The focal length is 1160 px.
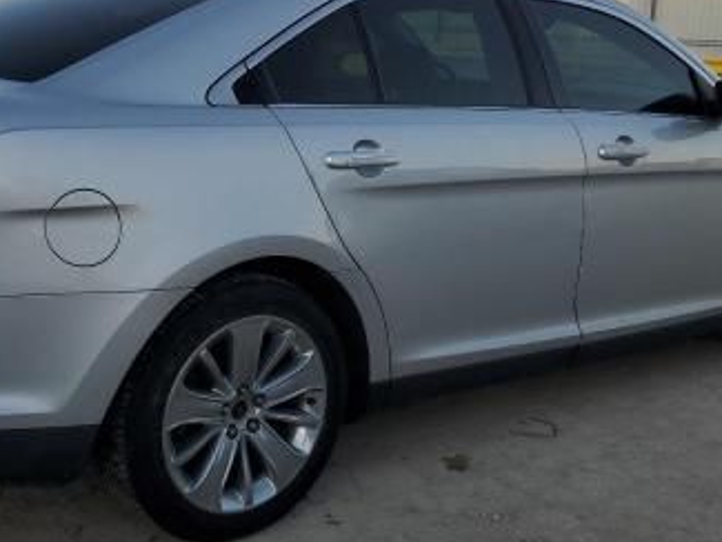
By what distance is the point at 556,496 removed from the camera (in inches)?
142

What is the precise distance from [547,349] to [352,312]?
35.6 inches

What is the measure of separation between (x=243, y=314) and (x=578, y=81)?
5.56ft

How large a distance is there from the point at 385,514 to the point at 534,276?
0.94m

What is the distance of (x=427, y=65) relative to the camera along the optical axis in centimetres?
361

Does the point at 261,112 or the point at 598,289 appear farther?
the point at 598,289

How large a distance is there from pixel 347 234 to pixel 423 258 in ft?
1.05

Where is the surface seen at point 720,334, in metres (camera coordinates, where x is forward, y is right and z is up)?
(4.90, 1.47, -0.26)

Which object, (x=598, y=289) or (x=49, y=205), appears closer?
(x=49, y=205)

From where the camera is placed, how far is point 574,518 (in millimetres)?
3454

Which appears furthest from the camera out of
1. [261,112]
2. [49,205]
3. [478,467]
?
[478,467]

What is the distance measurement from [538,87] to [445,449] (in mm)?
1249

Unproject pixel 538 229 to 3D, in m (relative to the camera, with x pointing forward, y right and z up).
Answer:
(3.78, 0.57, 0.13)

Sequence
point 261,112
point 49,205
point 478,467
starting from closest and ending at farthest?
point 49,205
point 261,112
point 478,467

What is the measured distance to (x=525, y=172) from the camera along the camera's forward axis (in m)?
3.72

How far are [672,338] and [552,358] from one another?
77 centimetres

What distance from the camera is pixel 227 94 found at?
10.00 feet

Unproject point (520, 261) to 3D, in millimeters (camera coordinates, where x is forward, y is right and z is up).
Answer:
(3758, 507, 32)

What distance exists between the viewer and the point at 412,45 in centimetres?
359

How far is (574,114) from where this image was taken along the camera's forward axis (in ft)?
13.1

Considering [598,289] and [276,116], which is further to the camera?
[598,289]

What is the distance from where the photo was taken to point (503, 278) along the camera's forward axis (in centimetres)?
372

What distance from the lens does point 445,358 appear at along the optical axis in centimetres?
362
